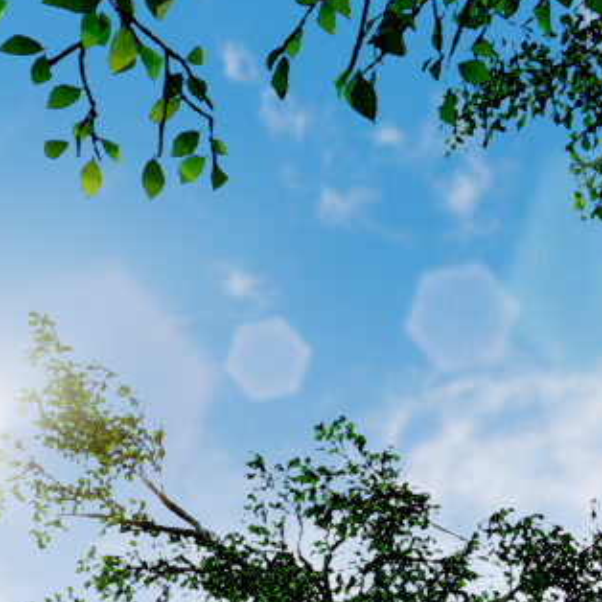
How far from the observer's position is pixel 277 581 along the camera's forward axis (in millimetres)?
7936

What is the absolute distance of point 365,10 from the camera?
1.78 metres

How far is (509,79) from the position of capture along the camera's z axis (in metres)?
6.54

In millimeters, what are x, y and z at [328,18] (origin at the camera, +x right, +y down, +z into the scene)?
(102, -852, 1935)

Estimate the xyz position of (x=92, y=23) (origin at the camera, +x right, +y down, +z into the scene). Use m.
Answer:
(-0.55, -0.74, 1.78)

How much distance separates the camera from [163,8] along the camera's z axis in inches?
56.3

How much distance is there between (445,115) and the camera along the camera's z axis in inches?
69.0

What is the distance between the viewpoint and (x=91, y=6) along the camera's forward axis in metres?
1.51

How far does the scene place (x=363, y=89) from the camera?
177 cm

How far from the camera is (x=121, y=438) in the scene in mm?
12315
